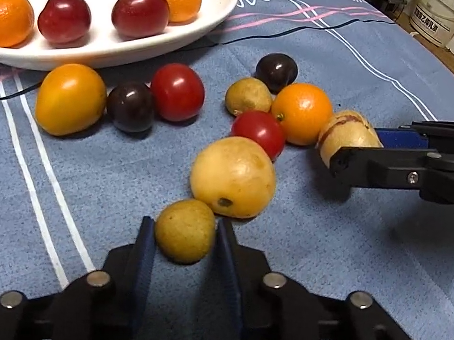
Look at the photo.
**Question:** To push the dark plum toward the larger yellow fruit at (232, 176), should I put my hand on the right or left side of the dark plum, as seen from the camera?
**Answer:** left

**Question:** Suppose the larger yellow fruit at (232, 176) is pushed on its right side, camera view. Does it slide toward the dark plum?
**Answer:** yes

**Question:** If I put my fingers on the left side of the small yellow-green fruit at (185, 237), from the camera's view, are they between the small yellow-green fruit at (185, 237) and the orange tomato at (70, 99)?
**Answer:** yes

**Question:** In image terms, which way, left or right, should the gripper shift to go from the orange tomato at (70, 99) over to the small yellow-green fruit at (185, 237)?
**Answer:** right

